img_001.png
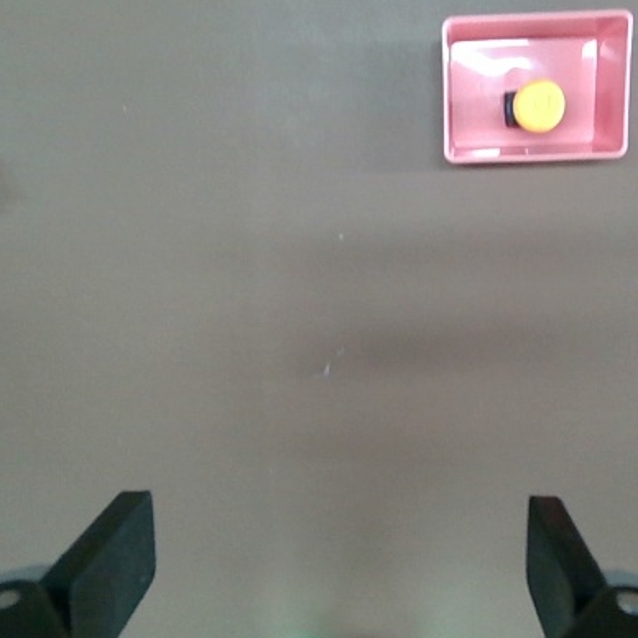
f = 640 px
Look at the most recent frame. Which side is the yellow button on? right
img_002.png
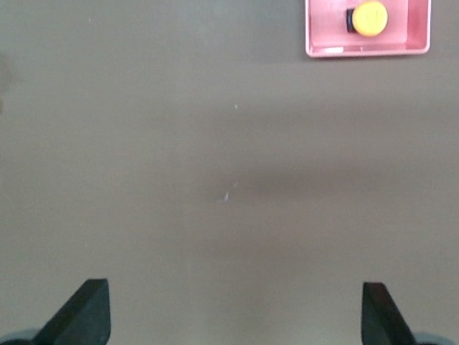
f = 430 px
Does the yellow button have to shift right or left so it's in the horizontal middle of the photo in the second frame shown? left
